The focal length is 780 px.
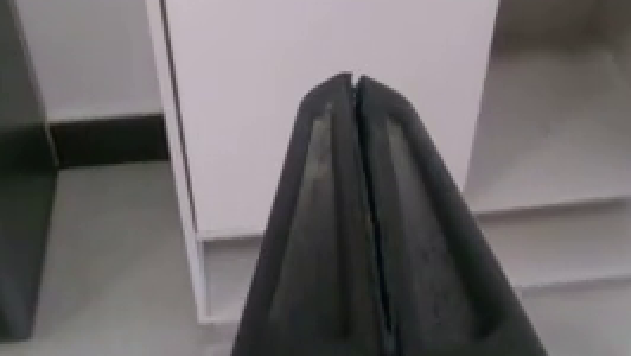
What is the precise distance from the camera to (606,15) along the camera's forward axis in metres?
0.82

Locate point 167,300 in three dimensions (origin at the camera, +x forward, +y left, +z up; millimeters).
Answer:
(757, 146, -118)

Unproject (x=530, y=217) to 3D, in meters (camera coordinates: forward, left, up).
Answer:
(0.777, -0.212, -0.038)

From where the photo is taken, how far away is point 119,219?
2.674ft

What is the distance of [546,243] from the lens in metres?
0.76

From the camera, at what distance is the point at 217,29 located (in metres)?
0.51

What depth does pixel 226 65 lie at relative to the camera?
0.53 m

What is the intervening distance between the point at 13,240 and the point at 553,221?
0.51m

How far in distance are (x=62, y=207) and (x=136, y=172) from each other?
0.09m

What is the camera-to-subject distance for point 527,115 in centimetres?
75.4

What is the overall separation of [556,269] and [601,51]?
0.24 metres

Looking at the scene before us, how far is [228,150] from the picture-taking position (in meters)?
0.58

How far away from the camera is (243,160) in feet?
1.94

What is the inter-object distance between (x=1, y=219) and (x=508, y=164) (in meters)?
0.45

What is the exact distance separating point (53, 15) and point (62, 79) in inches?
3.10

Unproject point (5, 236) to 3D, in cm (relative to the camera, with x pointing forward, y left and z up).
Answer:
(66.8, 27.1, -5.0)

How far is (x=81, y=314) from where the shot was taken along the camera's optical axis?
740 mm
